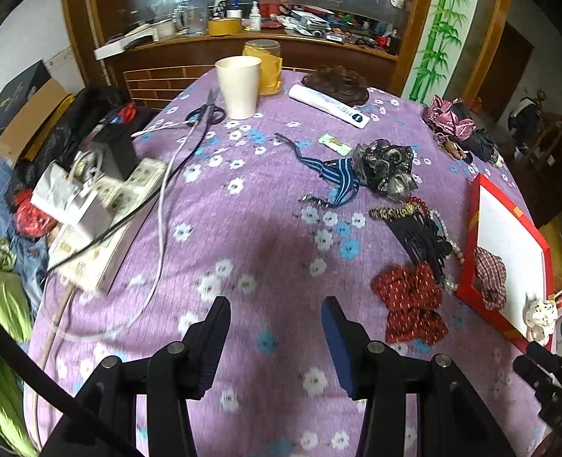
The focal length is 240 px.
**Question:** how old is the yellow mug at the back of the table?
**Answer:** Can't tell its age from a photo.

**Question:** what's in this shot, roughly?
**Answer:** A robot gripper hangs over a table with a purple floral cloth, with hair accessories scattered on it, a red-rimmed white tray on the right and a power strip with cables on the left.

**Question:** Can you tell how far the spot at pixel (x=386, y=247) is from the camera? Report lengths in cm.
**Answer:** Around 25.8 cm

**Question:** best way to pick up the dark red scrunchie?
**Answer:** Pinch a fabric fold gently, then lift.

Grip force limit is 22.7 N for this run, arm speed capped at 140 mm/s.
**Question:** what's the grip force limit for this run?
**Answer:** 22.7 N

